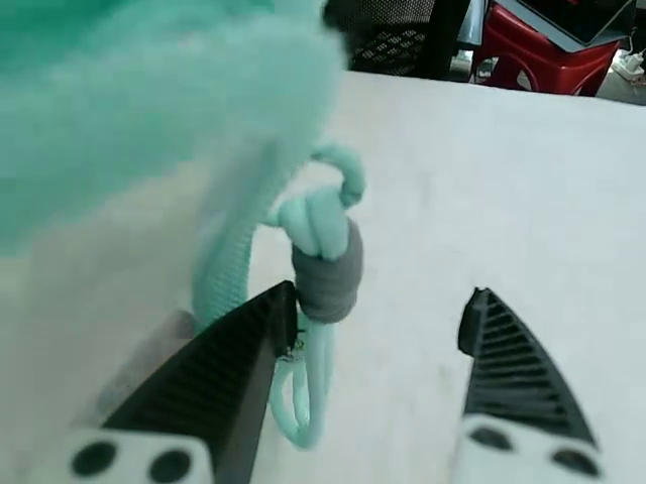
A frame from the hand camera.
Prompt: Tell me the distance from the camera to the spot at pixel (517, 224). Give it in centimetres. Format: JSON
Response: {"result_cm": 28.8}

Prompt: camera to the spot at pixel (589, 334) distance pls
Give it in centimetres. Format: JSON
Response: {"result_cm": 24.5}

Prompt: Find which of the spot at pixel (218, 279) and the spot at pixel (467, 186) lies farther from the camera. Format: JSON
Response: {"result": "spot at pixel (467, 186)"}

